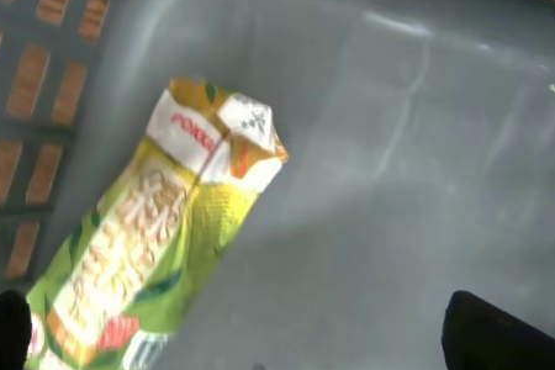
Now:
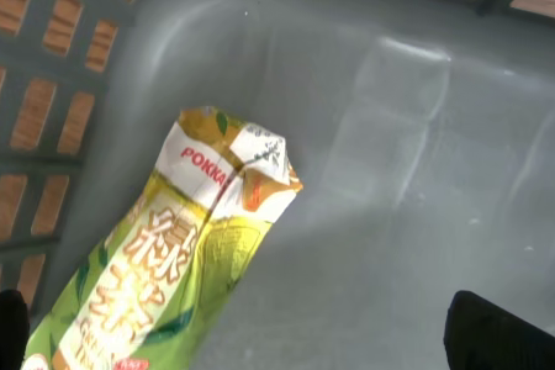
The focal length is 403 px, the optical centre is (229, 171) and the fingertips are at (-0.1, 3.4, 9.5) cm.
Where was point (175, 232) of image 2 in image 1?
[165, 194]
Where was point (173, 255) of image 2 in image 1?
[162, 216]
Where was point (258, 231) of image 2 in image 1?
[245, 198]
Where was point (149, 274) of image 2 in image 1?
[140, 234]
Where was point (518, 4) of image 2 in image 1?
out of view
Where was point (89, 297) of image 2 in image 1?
[82, 257]
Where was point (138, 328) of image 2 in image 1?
[129, 286]
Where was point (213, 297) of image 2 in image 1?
[202, 261]
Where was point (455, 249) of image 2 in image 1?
[432, 219]
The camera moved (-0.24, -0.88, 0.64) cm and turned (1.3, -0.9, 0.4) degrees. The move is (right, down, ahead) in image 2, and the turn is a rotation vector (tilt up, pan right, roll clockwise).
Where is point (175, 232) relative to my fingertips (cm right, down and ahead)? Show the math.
Same point in image 1: (165, 194)
Lens distortion: small
Without the rotation = (165, 194) rotated by (-1.3, 0.9, -0.4) degrees = (172, 204)
Shift in y = 204 - 232 = -28 px
Pixels from centre = 204 - 171 = 33 px
Depth = (focal length × move down - pixels from centre × move ahead) / shift = (403 × (-0.88) - 33 × 0.64) / (-28) = (-354.64 - 21.12) / (-28) = -375.76 / (-28) = 13.4 cm
Right of the camera = (x - centre x) × depth / focal length = (175 - 229) × 13.4 / 403 = -1.8 cm
Down from the camera = (y - centre y) × depth / focal length = (232 - 171) × 13.4 / 403 = 2.0 cm
From the fingertips = (right, down, depth) - fingertips = (-1.8, 2.0, 13.4) - (-0.1, 3.4, 9.5) = (-1.7, -1.4, 3.9) cm
If I closed now, would that point be between the fingertips? no
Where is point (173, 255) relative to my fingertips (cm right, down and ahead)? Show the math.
Same point in image 1: (162, 216)
Lens distortion: small
Without the rotation = (162, 216) rotated by (-1.3, 0.9, -0.4) degrees = (169, 226)
Shift in y = 226 - 255 = -29 px
Pixels from centre = 226 - 171 = 55 px
Depth = (focal length × move down - pixels from centre × move ahead) / shift = (403 × (-0.88) - 55 × 0.64) / (-29) = (-354.64 - 35.2) / (-29) = -389.84 / (-29) = 13.4 cm
Right of the camera = (x - centre x) × depth / focal length = (173 - 229) × 13.4 / 403 = -1.9 cm
Down from the camera = (y - centre y) × depth / focal length = (255 - 171) × 13.4 / 403 = 2.8 cm
From the fingertips = (right, down, depth) - fingertips = (-1.9, 2.8, 13.4) - (-0.1, 3.4, 9.5) = (-1.8, -0.6, 3.9) cm
If I closed now, would that point be between the fingertips? no
